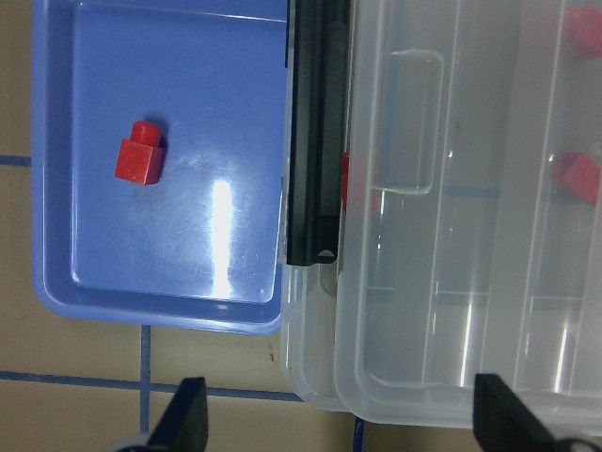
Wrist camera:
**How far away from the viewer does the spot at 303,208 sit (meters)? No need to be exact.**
Around 0.27 meters.

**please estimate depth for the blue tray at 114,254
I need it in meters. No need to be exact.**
Its depth is about 0.46 meters.

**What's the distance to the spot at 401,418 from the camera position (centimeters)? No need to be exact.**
30 centimeters.

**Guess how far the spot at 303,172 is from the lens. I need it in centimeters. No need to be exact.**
That's 27 centimeters.

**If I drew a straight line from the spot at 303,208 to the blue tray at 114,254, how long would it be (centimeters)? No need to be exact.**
Around 27 centimeters, point to point.

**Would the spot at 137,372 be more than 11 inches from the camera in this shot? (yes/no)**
yes

